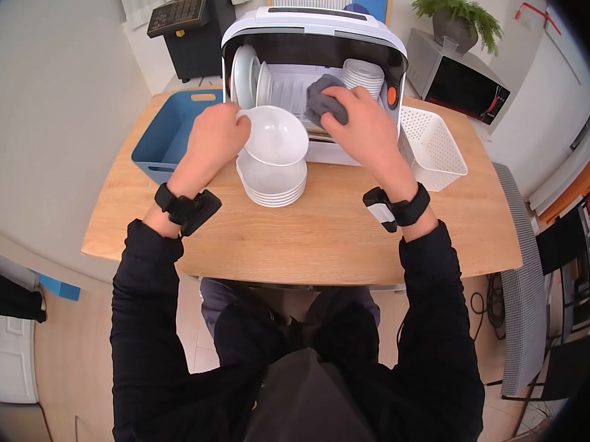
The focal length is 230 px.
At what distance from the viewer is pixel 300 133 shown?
343mm

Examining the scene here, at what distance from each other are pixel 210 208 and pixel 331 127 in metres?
0.197

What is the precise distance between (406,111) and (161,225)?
56.8 centimetres

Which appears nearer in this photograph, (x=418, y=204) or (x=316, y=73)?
(x=418, y=204)

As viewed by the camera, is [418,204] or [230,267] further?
[230,267]

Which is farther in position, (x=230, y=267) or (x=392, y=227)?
(x=230, y=267)

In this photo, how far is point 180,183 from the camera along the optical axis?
0.236 m

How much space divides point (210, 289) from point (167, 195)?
52.4 cm

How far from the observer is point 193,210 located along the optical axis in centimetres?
27.0

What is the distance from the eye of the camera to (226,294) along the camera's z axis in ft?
2.143

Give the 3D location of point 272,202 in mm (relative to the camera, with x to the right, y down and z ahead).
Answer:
(-39, -33, 397)

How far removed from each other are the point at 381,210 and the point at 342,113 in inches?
5.54

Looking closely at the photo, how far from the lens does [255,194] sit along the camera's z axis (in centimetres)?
38.9

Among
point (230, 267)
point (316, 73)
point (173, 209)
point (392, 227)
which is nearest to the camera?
point (173, 209)

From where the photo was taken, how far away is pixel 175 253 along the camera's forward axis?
0.265m

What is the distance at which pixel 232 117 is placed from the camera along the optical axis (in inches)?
10.21

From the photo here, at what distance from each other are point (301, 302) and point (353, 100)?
38.70 inches

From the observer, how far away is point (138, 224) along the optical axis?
0.233 metres

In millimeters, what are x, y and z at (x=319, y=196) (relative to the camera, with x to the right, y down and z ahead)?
(50, -48, 452)

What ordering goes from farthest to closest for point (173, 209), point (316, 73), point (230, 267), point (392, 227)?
point (316, 73) > point (230, 267) > point (392, 227) > point (173, 209)

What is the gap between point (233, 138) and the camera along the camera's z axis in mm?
262

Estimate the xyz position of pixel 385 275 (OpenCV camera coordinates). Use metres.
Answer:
(0.169, 0.102, 0.389)

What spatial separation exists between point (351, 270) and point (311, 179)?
0.204m
